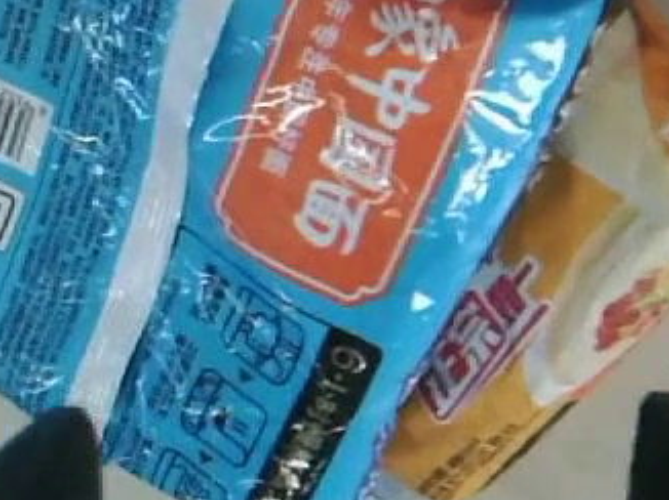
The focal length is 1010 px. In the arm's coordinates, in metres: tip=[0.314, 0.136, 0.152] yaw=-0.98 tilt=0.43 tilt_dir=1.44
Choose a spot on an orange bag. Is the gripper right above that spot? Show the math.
Orange bag: at (633, 267)
Going straight down, the gripper lands at: (493, 332)
Offset right in the image ≈ 0.026 m
Offset up in the image ≈ 0.016 m
Image right, in the arm's axes = (cos(yaw), sin(yaw)) = (cos(-0.98), sin(-0.98)) = (0.557, -0.830)
Image up, in the arm's axes = (-sin(yaw), cos(yaw)) = (0.830, 0.557)
Move = offset right · image right + offset up · image up = 0.026 · (0.557, -0.830) + 0.016 · (0.830, 0.557) = (0.028, -0.013) m
Goal = tip + move = (0.314, 0.136) + (0.028, -0.013) = (0.342, 0.123) m
Length of the move = √(0.028² + (-0.013)²) = 0.031 m
Lined up (within 0.02 m)? 0.031 ≥ 0.02, so no
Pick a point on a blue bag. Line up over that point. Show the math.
Blue bag: at (204, 183)
Going straight down, the gripper lands at: (493, 332)
Offset right in the image ≈ -0.052 m
Offset up in the image ≈ 0.030 m
Image right, in the arm's axes = (cos(yaw), sin(yaw)) = (cos(-0.98), sin(-0.98)) = (0.557, -0.830)
Image up, in the arm's axes = (-sin(yaw), cos(yaw)) = (0.830, 0.557)
Move = offset right · image right + offset up · image up = -0.052 · (0.557, -0.830) + 0.030 · (0.830, 0.557) = (-0.004, 0.060) m
Goal = tip + move = (0.314, 0.136) + (-0.004, 0.060) = (0.310, 0.196) m
Length of the move = √((-0.004)² + 0.060²) = 0.060 m
Already lined up (within 0.02 m)? 0.060 ≥ 0.02, so no
